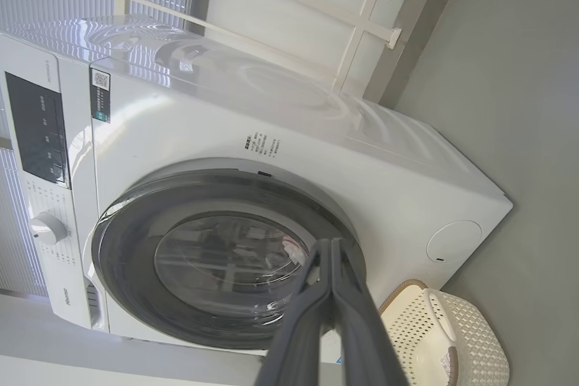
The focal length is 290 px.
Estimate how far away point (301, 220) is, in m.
0.416
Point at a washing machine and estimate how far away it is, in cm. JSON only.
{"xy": [199, 160], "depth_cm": 39.8}
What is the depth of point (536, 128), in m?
0.504
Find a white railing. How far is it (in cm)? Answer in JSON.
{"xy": [360, 21], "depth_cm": 95.8}
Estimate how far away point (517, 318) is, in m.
0.453
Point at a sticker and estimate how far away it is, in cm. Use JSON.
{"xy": [99, 77], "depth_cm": 33.6}
